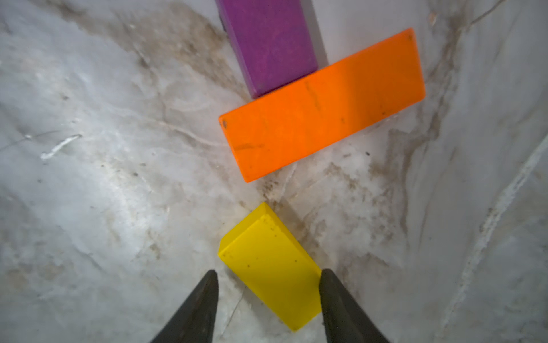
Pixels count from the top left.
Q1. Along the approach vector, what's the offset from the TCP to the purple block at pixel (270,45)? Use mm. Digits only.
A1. 23

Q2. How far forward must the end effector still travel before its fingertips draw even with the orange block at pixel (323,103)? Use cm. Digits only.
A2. 2.1

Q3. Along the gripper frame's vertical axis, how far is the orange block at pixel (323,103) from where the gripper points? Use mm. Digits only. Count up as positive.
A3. 75

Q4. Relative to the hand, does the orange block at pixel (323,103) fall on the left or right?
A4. right

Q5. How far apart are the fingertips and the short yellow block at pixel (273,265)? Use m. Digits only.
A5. 0.011

